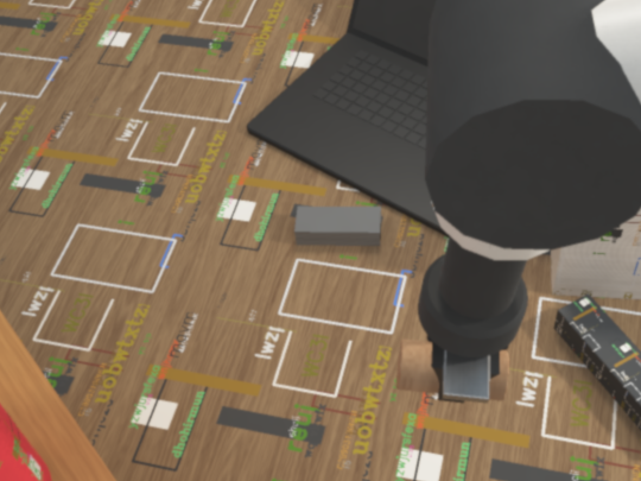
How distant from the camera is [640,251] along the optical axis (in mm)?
937

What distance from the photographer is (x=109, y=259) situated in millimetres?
1103

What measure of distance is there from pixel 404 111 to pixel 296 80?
6.42 inches

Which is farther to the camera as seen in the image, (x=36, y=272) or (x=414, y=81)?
(x=414, y=81)

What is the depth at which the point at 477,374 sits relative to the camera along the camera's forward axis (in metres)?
0.481

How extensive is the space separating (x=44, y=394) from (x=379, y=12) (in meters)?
0.847

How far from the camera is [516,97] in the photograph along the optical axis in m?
0.307

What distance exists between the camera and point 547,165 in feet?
1.079

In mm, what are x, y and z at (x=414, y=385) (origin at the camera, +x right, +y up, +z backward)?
(57, -87, -545)

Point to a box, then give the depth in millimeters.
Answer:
[628,375], 908 millimeters

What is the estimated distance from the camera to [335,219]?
1079mm

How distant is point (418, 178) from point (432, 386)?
1.991 ft

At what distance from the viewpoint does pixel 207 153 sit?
1.199 meters

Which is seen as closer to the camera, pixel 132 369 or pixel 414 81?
pixel 132 369

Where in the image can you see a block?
(338, 226)

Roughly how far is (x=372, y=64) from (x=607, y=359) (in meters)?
0.547

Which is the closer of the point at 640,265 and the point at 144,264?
the point at 640,265

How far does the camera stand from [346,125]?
1.194 metres

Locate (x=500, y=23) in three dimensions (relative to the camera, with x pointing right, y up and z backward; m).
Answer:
(0.067, 0.081, -0.335)
